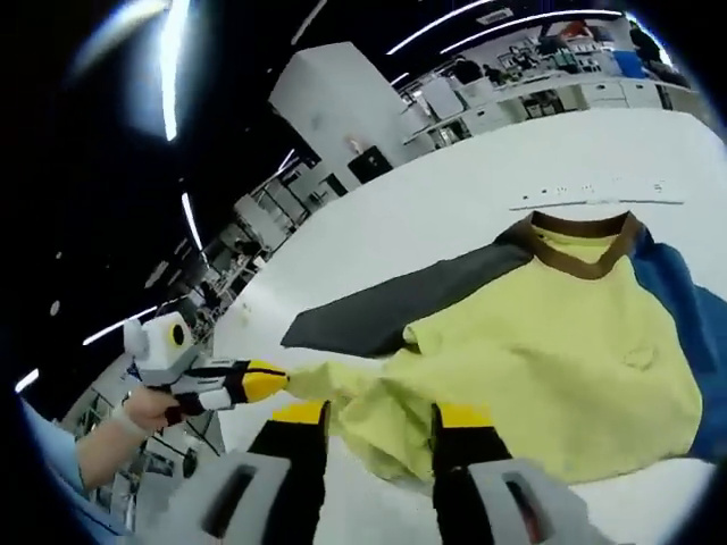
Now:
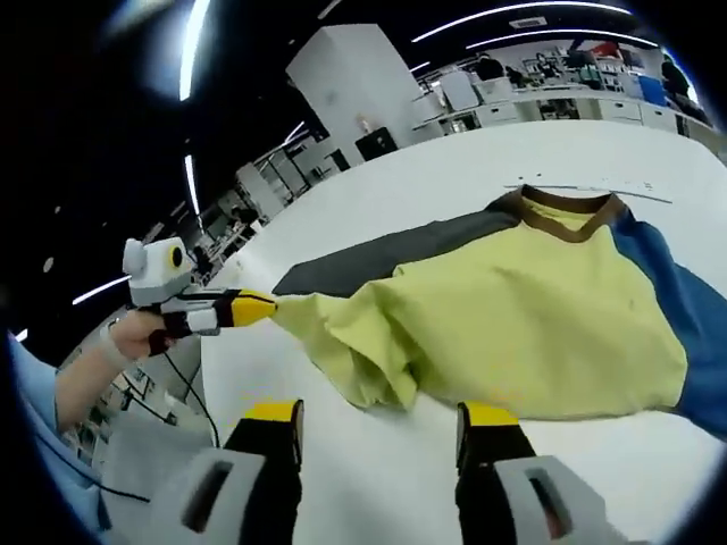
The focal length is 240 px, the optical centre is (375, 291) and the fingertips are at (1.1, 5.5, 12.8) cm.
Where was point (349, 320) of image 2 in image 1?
[364, 415]
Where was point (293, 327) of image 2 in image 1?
[308, 396]
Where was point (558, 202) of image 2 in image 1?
[570, 228]
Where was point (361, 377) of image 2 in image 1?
[380, 459]
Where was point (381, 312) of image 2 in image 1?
[395, 402]
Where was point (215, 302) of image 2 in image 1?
[225, 380]
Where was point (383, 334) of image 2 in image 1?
[399, 423]
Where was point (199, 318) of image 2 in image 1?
[211, 398]
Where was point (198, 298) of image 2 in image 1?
[207, 373]
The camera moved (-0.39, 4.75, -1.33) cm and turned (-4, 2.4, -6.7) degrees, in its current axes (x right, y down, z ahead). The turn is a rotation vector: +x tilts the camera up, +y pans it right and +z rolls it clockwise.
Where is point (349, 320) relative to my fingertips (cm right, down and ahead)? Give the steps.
Same point in image 1: (364, 415)
Lens distortion: too large to triangulate
Depth: about 16.0 cm
Right of the camera = (x - centre x) * depth / focal length = (349 - 375) * 16.0 / 240 = -1.7 cm
Down from the camera = (y - centre y) * depth / focal length = (320 - 291) * 16.0 / 240 = 1.9 cm
From the fingertips = (right, down, depth) - fingertips = (-1.7, 1.9, 16.0) - (1.1, 5.5, 12.8) = (-2.8, -3.6, 3.2) cm
Between the fingers? no
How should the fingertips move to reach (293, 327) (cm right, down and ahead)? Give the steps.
Same point in image 1: (308, 396)
Lens distortion: too large to triangulate
Depth: about 24.0 cm
Right of the camera: about -8.7 cm
Down from the camera: about 3.8 cm
From the fingertips = (right, down, depth) - fingertips = (-8.7, 3.8, 24.0) - (1.1, 5.5, 12.8) = (-9.8, -1.7, 11.2) cm
Between the fingers? no
